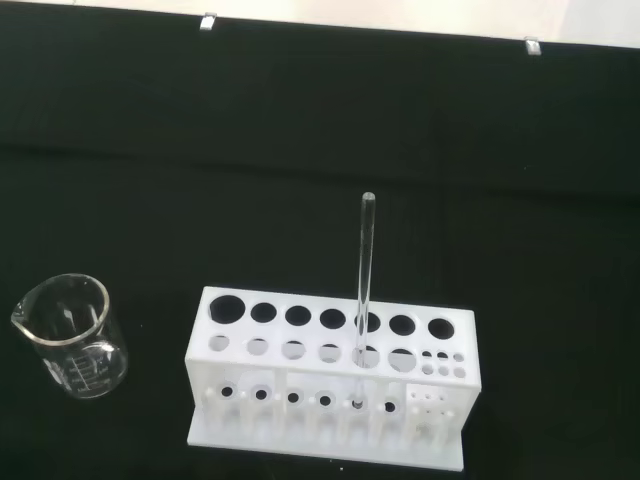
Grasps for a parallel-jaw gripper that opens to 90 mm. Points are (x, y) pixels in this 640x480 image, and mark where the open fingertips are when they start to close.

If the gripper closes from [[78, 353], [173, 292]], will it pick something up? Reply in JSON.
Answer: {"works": false, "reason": "finger_hits_object"}

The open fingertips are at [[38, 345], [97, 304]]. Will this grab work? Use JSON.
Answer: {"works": false, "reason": "too_narrow"}

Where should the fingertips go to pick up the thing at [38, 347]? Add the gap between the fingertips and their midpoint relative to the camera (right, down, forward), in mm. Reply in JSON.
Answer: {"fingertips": [[15, 356], [125, 305]], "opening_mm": 90, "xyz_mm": [-206, 74, 506]}

